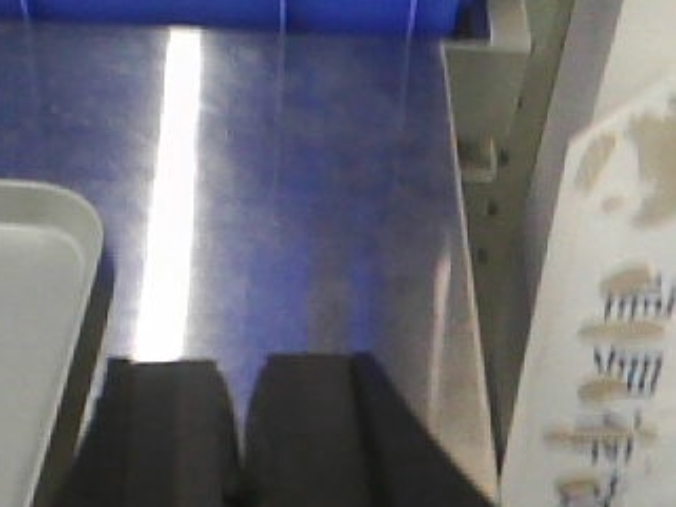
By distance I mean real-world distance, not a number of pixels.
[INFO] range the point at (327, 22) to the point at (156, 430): 451 mm
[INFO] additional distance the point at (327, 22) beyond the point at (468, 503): 440 mm
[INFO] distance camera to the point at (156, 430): 101 mm
